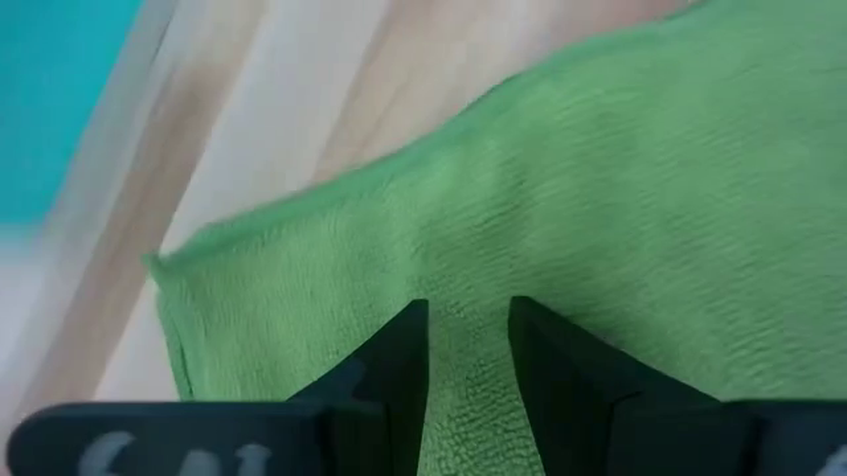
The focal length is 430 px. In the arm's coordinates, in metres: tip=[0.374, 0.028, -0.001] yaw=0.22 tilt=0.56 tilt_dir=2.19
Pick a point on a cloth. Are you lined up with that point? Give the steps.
Cloth: at (466, 347)
Where the gripper would land: (470, 316)
Gap right in the image ≈ -0.001 m
Gap up in the image ≈ -0.008 m
Image right, in the arm's axes = (cos(yaw), sin(yaw)) = (cos(0.22), sin(0.22)) = (0.976, 0.218)
Image up, in the arm's axes = (-sin(yaw), cos(yaw)) = (-0.218, 0.976)
Move = gap right · image right + gap up · image up = -0.001 · (0.976, 0.218) + (-0.008) · (-0.218, 0.976) = (0.001, -0.008) m
Target = tip + move = (0.374, 0.028) + (0.001, -0.008) = (0.375, 0.020) m
Distance to move = √(0.001² + (-0.008)²) = 0.008 m
Lined up (within 0.02 m)? 0.008 < 0.02, so yes
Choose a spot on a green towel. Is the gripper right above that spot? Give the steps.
Green towel: at (466, 388)
Where the gripper would land: (470, 316)
Gap right in the image ≈ -0.001 m
Gap up in the image ≈ -0.018 m
Image right, in the arm's axes = (cos(yaw), sin(yaw)) = (cos(0.22), sin(0.22)) = (0.976, 0.218)
Image up, in the arm's axes = (-sin(yaw), cos(yaw)) = (-0.218, 0.976)
Move = gap right · image right + gap up · image up = -0.001 · (0.976, 0.218) + (-0.018) · (-0.218, 0.976) = (0.003, -0.018) m
Target = tip + move = (0.374, 0.028) + (0.003, -0.018) = (0.377, 0.010) m
Distance to move = √(0.003² + (-0.018)²) = 0.018 m
Lined up (within 0.02 m)? 0.018 < 0.02, so yes
